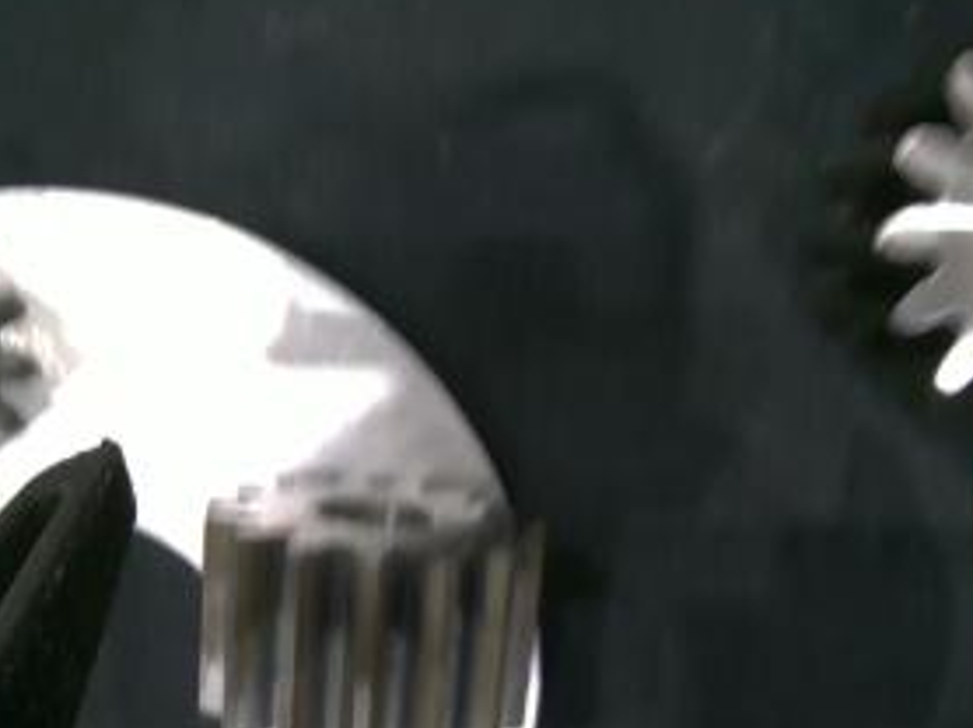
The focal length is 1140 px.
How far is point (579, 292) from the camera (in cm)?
16.5
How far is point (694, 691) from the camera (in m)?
0.181
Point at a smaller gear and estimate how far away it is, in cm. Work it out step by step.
Location: (372, 575)
Endpoints: (205, 614), (533, 629)
Size in pixels = sqrt((533 - 205)^2 + (629 - 614)^2) = 328 px
Real size: about 3.8 cm
Depth = focal length * real size / size in pixels = 1140 * 3.8 / 328 = 13.2 cm
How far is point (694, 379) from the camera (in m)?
0.169
